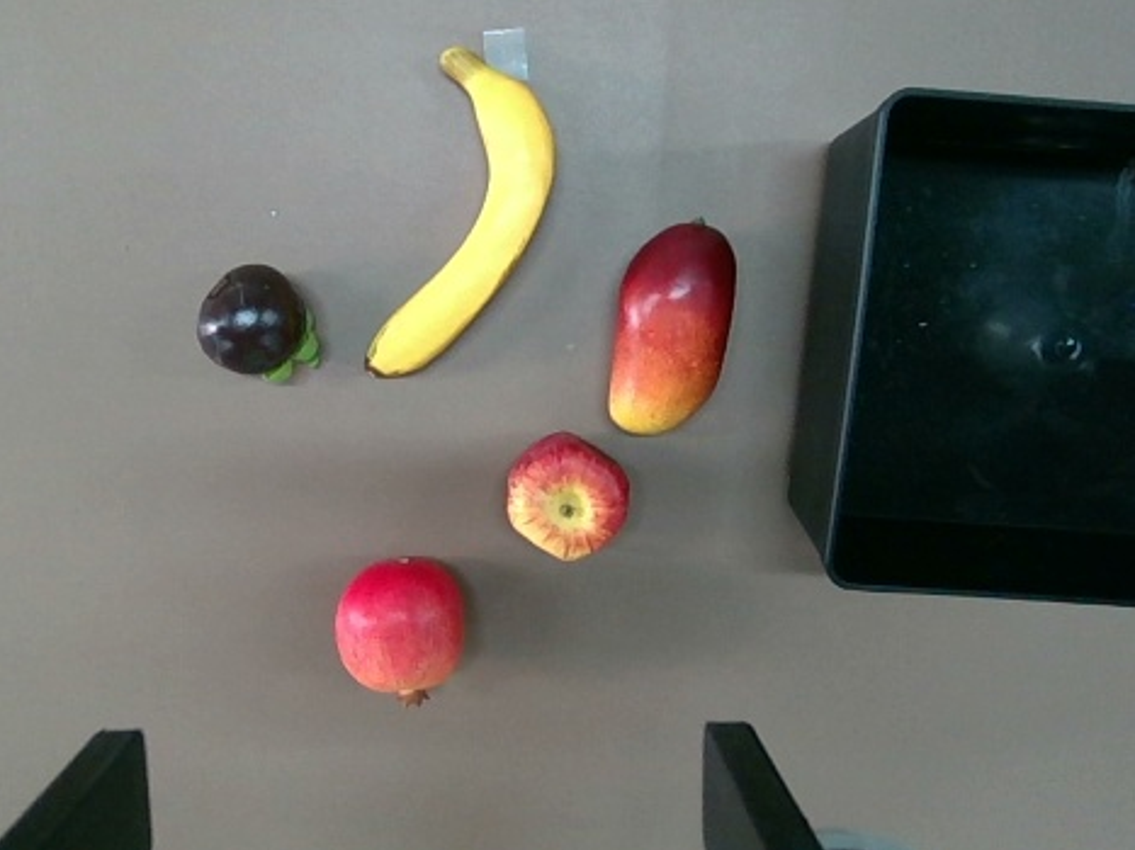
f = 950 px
[request] To move the apple at (x=567, y=491) onto the spot where the dark purple fruit at (x=253, y=319) is, which way and how far in camera left/right, up/down and forward/back?
[reply] left 17.3 cm, then up 9.5 cm, then back 0.1 cm
[request] Does the apple measure over 3 cm across? (yes/no)
[reply] yes
[request] From this view, does the dark purple fruit at (x=253, y=319) appear narrower than 3 cm? (yes/no)
[reply] no
